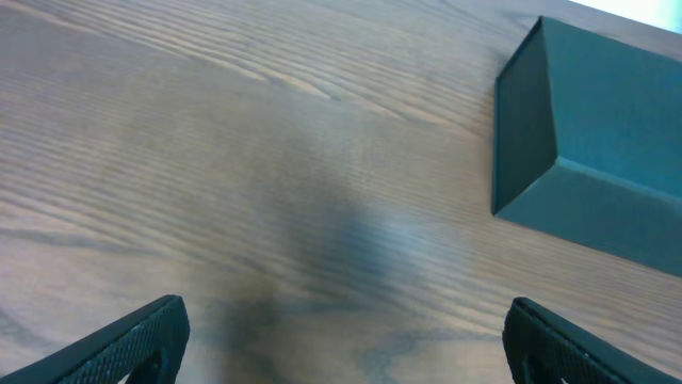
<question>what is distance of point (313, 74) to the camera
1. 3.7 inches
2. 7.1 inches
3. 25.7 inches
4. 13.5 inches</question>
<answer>4</answer>
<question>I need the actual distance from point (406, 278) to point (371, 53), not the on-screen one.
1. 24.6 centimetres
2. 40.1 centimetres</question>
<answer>1</answer>
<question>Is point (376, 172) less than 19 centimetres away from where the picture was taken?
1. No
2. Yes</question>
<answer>1</answer>
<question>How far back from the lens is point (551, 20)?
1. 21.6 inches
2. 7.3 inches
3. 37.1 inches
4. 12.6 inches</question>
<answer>4</answer>
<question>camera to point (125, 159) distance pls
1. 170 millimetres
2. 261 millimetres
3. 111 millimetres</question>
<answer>2</answer>
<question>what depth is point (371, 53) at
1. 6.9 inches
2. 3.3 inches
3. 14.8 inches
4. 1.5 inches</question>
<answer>3</answer>
